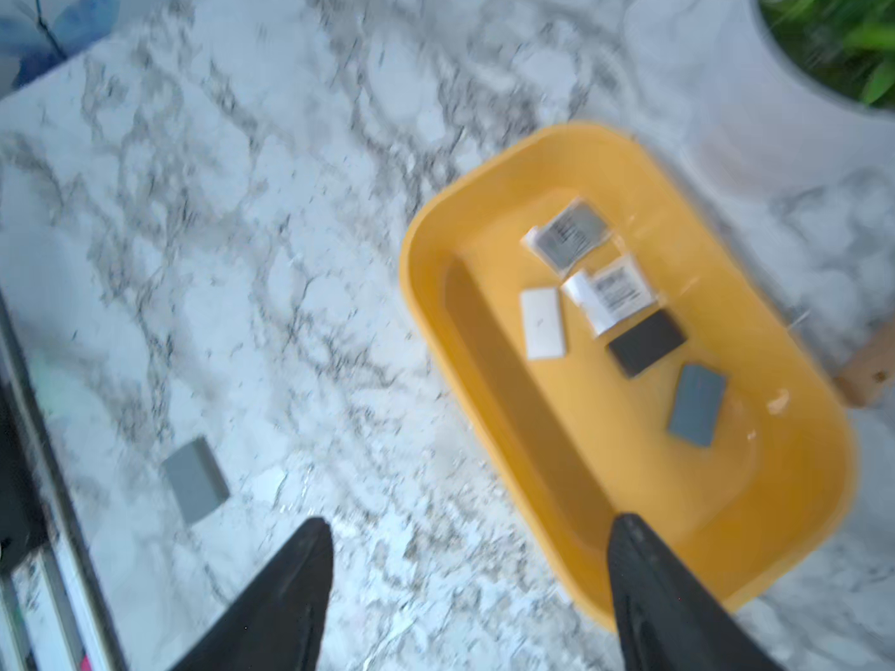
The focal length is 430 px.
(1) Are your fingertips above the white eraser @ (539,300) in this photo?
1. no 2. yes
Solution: 1. no
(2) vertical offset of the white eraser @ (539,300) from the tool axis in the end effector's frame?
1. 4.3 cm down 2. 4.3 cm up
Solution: 1. 4.3 cm down
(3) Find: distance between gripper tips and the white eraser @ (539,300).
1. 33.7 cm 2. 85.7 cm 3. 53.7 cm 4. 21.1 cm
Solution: 4. 21.1 cm
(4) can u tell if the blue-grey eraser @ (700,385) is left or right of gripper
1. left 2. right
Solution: 2. right
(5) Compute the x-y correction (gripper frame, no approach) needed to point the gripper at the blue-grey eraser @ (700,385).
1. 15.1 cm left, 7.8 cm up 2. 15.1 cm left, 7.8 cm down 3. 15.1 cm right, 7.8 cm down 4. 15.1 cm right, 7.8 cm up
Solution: 3. 15.1 cm right, 7.8 cm down
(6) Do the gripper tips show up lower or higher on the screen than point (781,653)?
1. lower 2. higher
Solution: 2. higher
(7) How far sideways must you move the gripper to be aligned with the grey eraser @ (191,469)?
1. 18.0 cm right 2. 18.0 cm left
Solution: 2. 18.0 cm left
